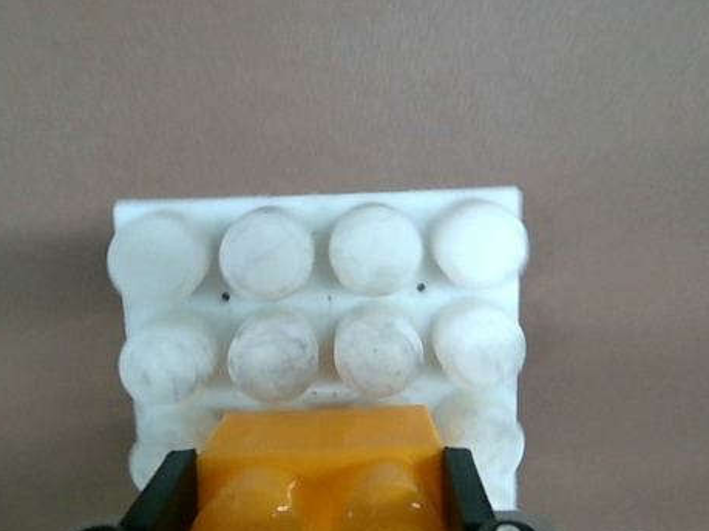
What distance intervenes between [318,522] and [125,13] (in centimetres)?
15.4

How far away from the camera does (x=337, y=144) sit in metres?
0.19

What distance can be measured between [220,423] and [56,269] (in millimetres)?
73

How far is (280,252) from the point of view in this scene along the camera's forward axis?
0.564ft

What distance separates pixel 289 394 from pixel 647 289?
12.5 centimetres

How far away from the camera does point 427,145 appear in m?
0.19

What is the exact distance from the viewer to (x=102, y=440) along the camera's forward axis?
203 millimetres

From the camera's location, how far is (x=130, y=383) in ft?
0.58

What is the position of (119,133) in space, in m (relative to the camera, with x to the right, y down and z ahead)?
(-0.072, -0.041, 0.184)

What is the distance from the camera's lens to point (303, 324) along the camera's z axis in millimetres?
181

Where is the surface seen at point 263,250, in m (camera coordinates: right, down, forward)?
(-0.026, -0.004, 0.172)

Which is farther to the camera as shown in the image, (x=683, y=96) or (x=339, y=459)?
(x=683, y=96)

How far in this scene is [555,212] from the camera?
19.6 centimetres

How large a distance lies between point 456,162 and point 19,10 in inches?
5.51

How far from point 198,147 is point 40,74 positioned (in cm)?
5.1

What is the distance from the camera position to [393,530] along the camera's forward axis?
136 mm

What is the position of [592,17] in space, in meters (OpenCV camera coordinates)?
(0.075, -0.078, 0.184)

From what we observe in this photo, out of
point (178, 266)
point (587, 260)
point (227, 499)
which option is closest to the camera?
point (227, 499)

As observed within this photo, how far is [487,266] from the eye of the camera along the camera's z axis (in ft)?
0.57

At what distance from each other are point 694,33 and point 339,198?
126 mm

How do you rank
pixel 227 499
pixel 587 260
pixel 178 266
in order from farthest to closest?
pixel 587 260 → pixel 178 266 → pixel 227 499

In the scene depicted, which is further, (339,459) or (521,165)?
(521,165)

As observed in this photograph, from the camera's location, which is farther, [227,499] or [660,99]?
[660,99]
